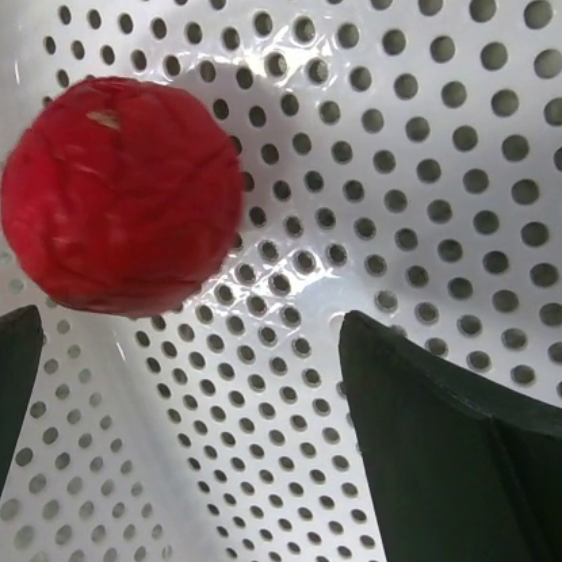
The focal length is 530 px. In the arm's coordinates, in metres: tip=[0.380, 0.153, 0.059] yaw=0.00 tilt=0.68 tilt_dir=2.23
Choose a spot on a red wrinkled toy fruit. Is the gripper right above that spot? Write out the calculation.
Red wrinkled toy fruit: at (121, 187)
Going straight down, the gripper lands at: (242, 273)
Error right in the image ≈ -0.006 m
Error up in the image ≈ 0.041 m
Image right, in the arm's axes = (cos(yaw), sin(yaw)) = (cos(0.00), sin(0.00)) = (1.000, 0.000)
Image up, in the arm's axes = (-sin(yaw), cos(yaw)) = (0.000, 1.000)
Move = error right × image right + error up × image up = -0.006 × (1.000, 0.000) + 0.041 × (0.000, 1.000) = (-0.006, 0.041) m
Goal = tip + move = (0.380, 0.153) + (-0.006, 0.041) = (0.374, 0.194) m
Length of the move = √((-0.006)² + 0.041²) = 0.041 m
Lined up (within 0.02 m)? 0.041 ≥ 0.02, so no
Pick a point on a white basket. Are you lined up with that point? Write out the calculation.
White basket: at (421, 96)
Going straight down, the gripper lands at: (242, 273)
Error right in the image ≈ 0.050 m
Error up in the image ≈ 0.059 m
Image right, in the arm's axes = (cos(yaw), sin(yaw)) = (cos(0.00), sin(0.00)) = (1.000, 0.000)
Image up, in the arm's axes = (-sin(yaw), cos(yaw)) = (0.000, 1.000)
Move = error right × image right + error up × image up = 0.050 × (1.000, 0.000) + 0.059 × (0.000, 1.000) = (0.050, 0.059) m
Goal = tip + move = (0.380, 0.153) + (0.050, 0.059) = (0.430, 0.212) m
Length of the move = √(0.050² + 0.059²) = 0.077 m
Lined up (within 0.02 m)? 0.077 ≥ 0.02, so no
